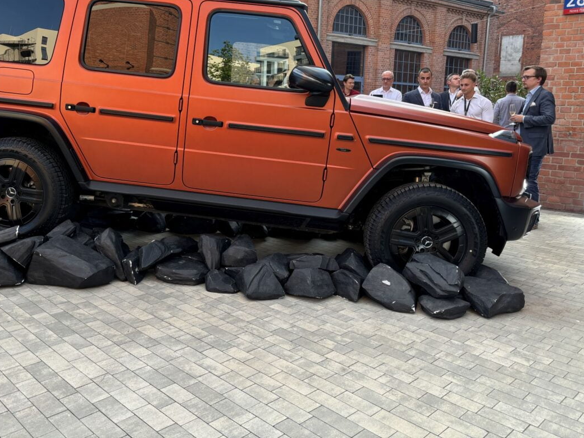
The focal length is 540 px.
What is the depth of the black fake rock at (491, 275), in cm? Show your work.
Opposite edges: (471, 274), (508, 283)
Real size ≈ 30.8 cm
Size in pixels = √((508 − 471)² + (283 − 274)²) = 38 px
Distance = focal length × real size ÷ size in pixels = 540 × 30.8 ÷ 38 = 437.7 cm
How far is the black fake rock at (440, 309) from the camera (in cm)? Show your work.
Opposite edges: (418, 303), (469, 307)
Real size ≈ 37.9 cm
Size in pixels = √((469 − 418)² + (307 − 303)²) = 51 px
Distance = focal length × real size ÷ size in pixels = 540 × 37.9 ÷ 51 = 401.3 cm
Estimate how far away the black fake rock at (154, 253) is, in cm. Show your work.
Opposite edges: (138, 268), (168, 246)
Real size ≈ 30.1 cm
Size in pixels = √((168 − 138)² + (268 − 246)²) = 37 px
Distance = focal length × real size ÷ size in pixels = 540 × 30.1 ÷ 37 = 439.3 cm
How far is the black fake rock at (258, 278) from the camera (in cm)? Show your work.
Opposite edges: (237, 283), (281, 283)
Real size ≈ 34.0 cm
Size in pixels = 281 − 237 = 44 px
Distance = focal length × real size ÷ size in pixels = 540 × 34.0 ÷ 44 = 417.3 cm
